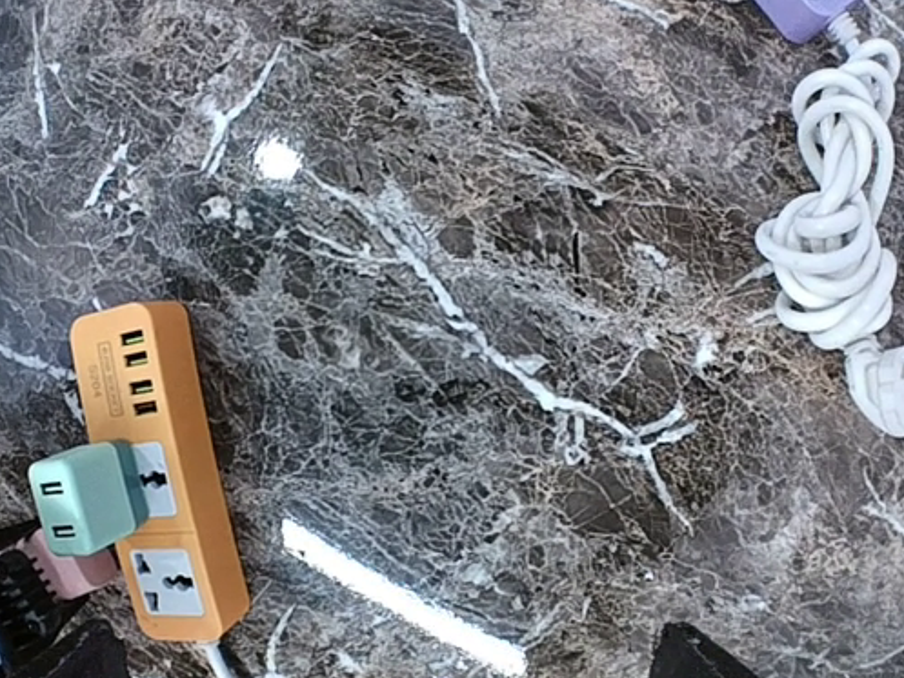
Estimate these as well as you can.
### A puck slides from the pink plug at (x=71, y=577) horizontally toward the right border of the image. Will it go over the image's central vertical line?
yes

### If this photo were rotated 90 degrees clockwise, would the orange power strip be above or below the white plug at (x=888, y=380)?
above

### Nudge the orange power strip a little leftward in the picture: are the white plug at (x=888, y=380) and the orange power strip then closer together or further apart?
further apart

### To approach the pink plug at (x=71, y=577) from its side facing away from the gripper, should you come in from the left or right, in the camera's view?
left

### If y coordinates were measured upward from the bottom edge of the photo, which of the pink plug at (x=71, y=577) or the orange power strip would have the smaller y?
the pink plug

